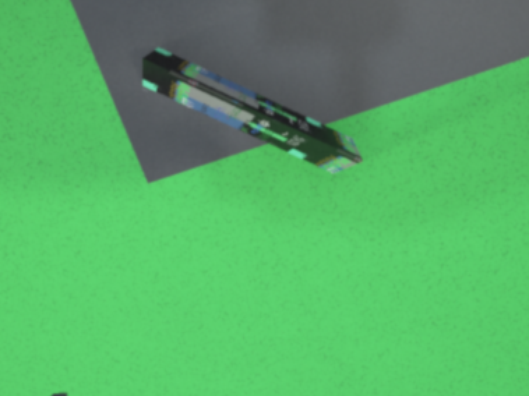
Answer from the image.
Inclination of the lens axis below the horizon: 70°
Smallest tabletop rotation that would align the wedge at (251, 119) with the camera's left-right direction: 26°
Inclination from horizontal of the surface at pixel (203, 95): 63°
